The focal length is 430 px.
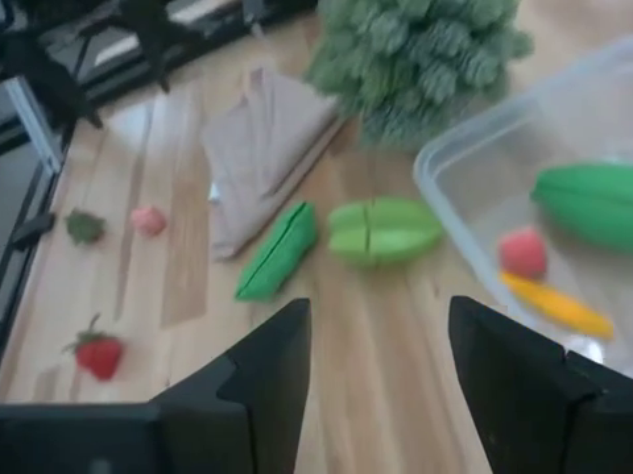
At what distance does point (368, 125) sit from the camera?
0.299 m

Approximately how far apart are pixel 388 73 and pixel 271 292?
173 millimetres

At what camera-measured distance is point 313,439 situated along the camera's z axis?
268mm

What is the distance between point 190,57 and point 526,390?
0.633m

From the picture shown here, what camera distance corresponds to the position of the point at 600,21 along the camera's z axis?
35.0cm

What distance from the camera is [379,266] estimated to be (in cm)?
31.4

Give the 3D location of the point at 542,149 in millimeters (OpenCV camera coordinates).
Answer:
(168, -65, 308)

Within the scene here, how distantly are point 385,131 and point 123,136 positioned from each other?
41.2cm

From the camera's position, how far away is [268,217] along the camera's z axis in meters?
0.373

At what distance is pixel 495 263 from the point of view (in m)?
0.277

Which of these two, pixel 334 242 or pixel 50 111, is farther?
pixel 50 111

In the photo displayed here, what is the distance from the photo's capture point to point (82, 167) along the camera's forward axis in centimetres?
57.0

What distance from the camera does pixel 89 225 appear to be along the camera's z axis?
457 mm

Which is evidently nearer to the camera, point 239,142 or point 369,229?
point 369,229

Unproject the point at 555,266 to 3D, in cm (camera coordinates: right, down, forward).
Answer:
(15.0, 1.9, 26.0)

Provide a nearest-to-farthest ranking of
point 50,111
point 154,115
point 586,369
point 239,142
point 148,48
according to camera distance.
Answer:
point 586,369 → point 148,48 → point 239,142 → point 154,115 → point 50,111

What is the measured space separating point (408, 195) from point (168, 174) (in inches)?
11.06

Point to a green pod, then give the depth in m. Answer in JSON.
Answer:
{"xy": [621, 208], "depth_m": 0.218}
